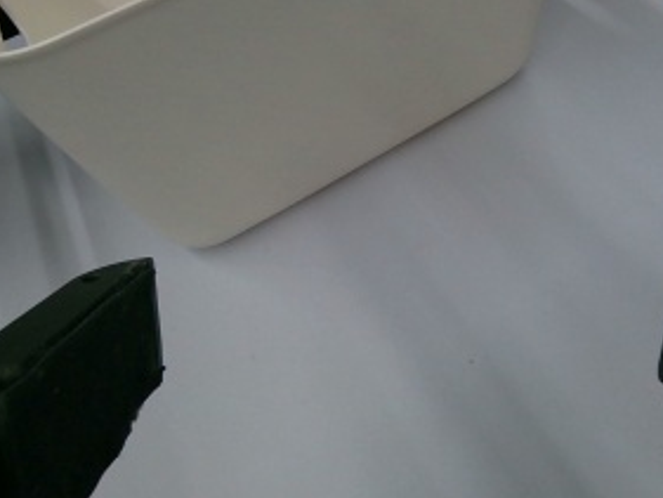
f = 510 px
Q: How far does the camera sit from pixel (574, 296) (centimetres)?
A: 23.5 centimetres
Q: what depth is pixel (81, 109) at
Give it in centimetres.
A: 18.0 centimetres
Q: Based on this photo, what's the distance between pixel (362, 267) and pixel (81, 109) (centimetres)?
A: 14.5 centimetres
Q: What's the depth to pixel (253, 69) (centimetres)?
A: 19.6 centimetres
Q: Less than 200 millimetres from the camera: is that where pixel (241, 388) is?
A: no
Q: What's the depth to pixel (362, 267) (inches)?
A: 10.4 inches
